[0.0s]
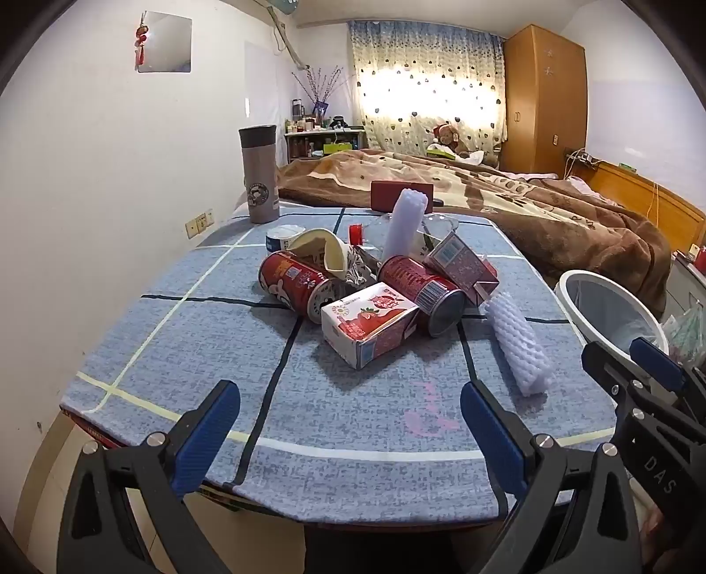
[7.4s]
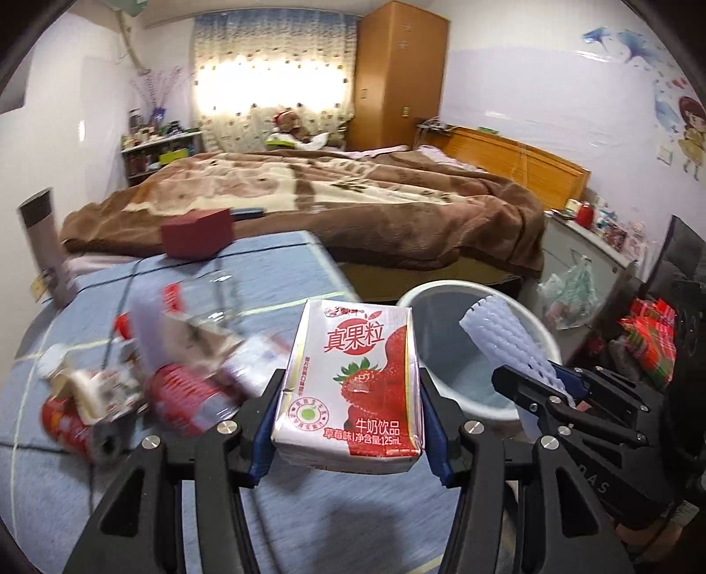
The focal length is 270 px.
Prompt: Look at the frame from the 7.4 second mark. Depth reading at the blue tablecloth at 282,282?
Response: 36 cm

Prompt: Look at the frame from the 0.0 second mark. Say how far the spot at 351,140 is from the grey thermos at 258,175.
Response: 215 cm

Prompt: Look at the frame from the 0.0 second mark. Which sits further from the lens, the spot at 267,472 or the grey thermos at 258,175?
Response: the grey thermos at 258,175

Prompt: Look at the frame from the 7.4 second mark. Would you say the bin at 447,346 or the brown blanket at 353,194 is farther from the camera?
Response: the brown blanket

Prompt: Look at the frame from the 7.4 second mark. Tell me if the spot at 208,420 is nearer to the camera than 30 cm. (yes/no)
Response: yes

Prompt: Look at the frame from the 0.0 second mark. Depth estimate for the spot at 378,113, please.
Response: 218 cm

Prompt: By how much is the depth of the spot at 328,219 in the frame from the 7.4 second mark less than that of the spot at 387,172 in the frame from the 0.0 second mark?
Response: 40 cm

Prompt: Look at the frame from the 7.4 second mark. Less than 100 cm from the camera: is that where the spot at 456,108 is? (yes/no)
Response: no

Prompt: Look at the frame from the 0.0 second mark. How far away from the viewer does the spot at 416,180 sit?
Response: 101 cm

